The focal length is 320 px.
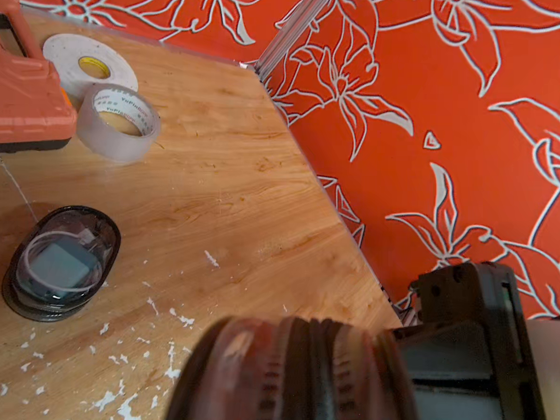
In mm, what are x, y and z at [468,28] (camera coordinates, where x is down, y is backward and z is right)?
(-349, -602, 386)

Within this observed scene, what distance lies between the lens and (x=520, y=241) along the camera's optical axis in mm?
613

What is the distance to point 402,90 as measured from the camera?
0.704 m

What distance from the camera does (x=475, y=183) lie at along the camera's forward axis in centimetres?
64.5

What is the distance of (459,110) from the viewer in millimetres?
639

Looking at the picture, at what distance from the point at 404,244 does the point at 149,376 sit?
24.06 inches

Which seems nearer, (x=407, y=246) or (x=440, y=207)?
(x=440, y=207)

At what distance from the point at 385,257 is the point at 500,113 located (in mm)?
399

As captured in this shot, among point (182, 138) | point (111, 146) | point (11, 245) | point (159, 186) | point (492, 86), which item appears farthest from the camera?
point (492, 86)

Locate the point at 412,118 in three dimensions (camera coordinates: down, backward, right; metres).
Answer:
(-0.199, -0.702, 0.308)

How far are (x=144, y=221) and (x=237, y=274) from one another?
0.488ft

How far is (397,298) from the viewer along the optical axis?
0.798m

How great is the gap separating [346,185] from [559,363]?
73.2 centimetres

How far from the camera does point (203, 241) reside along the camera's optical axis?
18.87 inches

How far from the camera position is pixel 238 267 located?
49.7 cm

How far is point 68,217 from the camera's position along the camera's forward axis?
34.7 cm

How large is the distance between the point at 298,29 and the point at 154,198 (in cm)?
61.2

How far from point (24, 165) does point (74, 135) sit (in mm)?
73

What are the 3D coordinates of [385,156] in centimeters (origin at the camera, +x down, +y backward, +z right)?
(-12.5, -75.5, 26.1)

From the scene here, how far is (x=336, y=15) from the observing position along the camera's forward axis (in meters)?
0.768

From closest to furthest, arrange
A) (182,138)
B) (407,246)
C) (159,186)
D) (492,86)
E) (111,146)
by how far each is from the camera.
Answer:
(111,146) < (159,186) < (182,138) < (492,86) < (407,246)

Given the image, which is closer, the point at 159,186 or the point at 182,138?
the point at 159,186

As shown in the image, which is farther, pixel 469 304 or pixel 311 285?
pixel 311 285
